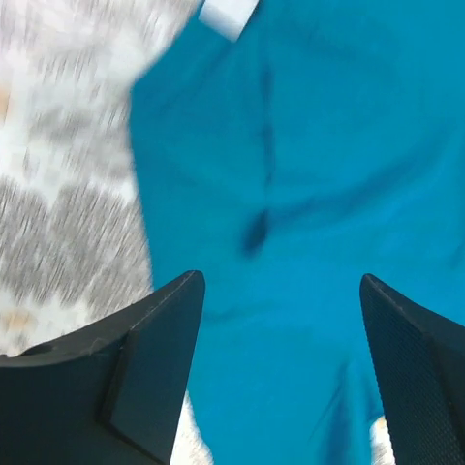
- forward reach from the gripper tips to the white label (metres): 0.140
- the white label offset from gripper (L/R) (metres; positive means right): -0.029
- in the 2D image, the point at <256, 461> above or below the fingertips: below
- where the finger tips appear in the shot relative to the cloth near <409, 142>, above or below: below
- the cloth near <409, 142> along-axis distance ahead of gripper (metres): 0.122
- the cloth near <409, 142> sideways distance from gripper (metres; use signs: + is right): +0.083
